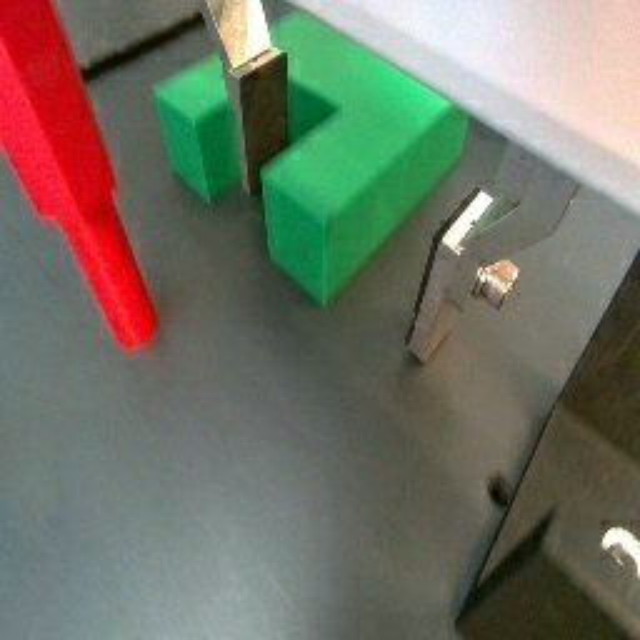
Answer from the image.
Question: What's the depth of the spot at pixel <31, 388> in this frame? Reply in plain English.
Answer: It's 5.1 in away.

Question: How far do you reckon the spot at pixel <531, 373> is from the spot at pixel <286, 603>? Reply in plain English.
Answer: roughly 3.7 in

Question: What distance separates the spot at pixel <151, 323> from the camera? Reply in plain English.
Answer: It's about 5.4 in away.

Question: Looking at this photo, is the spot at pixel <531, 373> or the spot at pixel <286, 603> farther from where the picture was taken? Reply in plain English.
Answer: That's the spot at pixel <531, 373>.

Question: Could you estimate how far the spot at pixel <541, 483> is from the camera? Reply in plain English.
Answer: Around 4.1 in.

